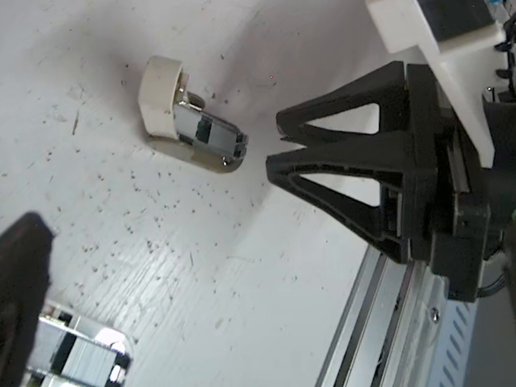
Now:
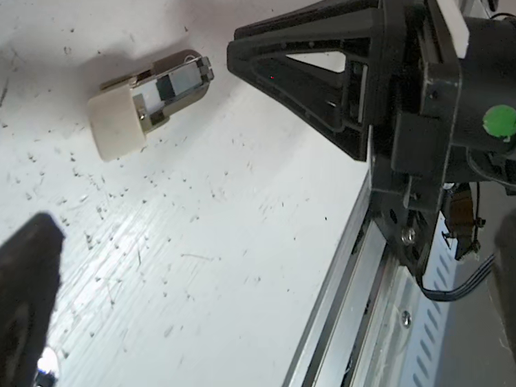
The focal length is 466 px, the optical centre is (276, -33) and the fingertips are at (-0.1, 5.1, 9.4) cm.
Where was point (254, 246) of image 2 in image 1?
[290, 248]
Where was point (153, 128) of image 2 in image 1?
[197, 151]
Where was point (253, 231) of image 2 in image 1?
[289, 235]
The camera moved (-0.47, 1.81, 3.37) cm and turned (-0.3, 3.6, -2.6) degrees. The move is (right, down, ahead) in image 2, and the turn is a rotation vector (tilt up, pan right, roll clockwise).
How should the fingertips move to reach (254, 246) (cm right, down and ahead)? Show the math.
Match in image 1: (290, 248)
Lens distortion: small
Without the rotation = (290, 248) rotated by (0.3, -3.6, 2.6) degrees = (248, 245)
Disparity in x = 248 − 254 = -6 px, too small to triangulate
Depth ≈ 26.5 cm
Right of the camera ≈ -1.3 cm
Down from the camera ≈ 14.8 cm
Offset = (right, down, depth) − fingertips = (-1.3, 14.8, 26.5) − (-0.1, 5.1, 9.4) = (-1.2, 9.7, 17.1) cm
Between the fingers? no
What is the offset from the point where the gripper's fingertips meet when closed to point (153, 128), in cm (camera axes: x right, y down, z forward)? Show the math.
Match in image 1: (197, 151)
Lens distortion: small, but non-square pixels can throw off triangulation
Depth ≈ 21.3 cm
Right of the camera ≈ -5.7 cm
Down from the camera ≈ 6.9 cm
Offset = (right, down, depth) − fingertips = (-5.7, 6.9, 21.3) − (-0.1, 5.1, 9.4) = (-5.6, 1.8, 11.9) cm
Between the fingers? no
